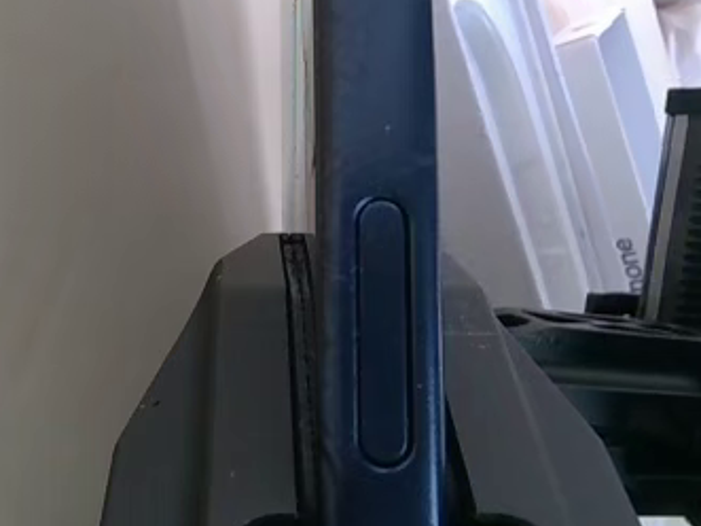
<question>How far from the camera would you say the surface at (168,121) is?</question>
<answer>149 mm.</answer>
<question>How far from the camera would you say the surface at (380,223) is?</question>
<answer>63 mm.</answer>
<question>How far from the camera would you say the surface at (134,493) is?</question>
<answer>63 mm.</answer>
